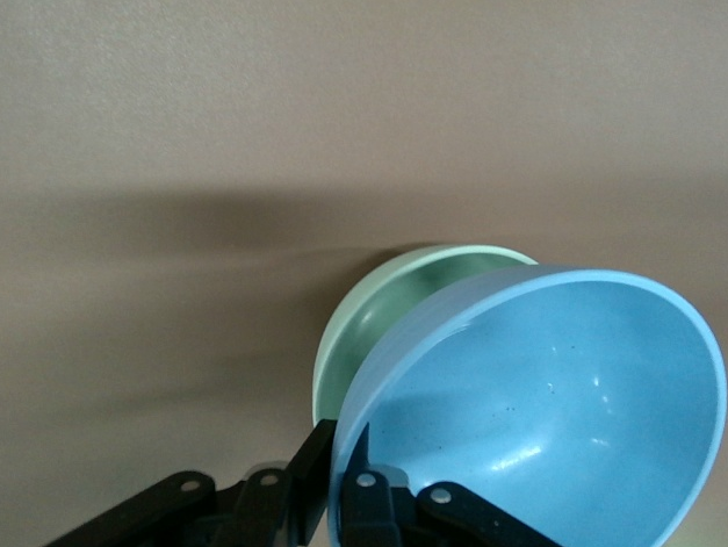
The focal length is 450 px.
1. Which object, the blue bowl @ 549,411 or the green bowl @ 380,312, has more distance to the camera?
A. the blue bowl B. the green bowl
B
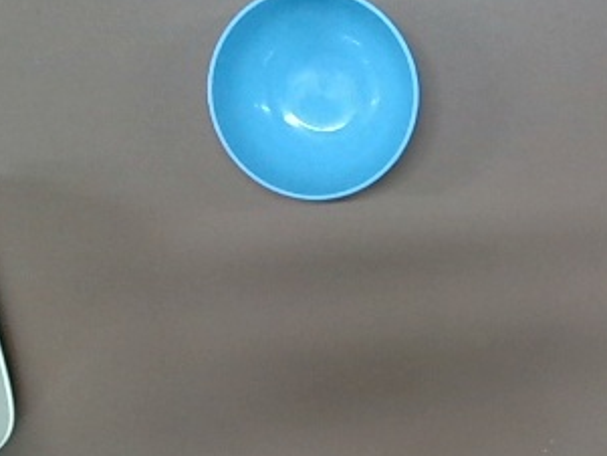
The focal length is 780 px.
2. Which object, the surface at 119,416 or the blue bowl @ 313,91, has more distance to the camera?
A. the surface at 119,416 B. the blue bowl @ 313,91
A
